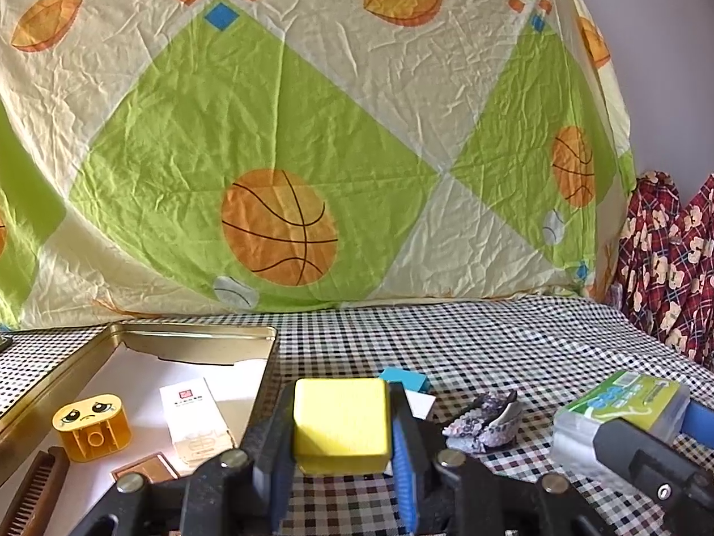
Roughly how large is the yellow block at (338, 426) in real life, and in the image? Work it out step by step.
Actual size: about 2.7 cm
Opposite edges: (295, 426), (390, 426)
Size in the image = 390 - 295 = 95 px
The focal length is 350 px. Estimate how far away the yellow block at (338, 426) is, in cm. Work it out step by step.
Depth = focal length * actual size / size in the image = 350 * 2.7 / 95 = 9.9 cm
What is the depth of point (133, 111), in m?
0.336
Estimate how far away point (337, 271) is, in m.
0.480
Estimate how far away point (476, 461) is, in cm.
7.5
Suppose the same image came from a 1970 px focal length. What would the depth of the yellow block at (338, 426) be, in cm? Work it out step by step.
Depth = focal length * actual size / size in the image = 1970 * 2.7 / 95 = 56.0 cm
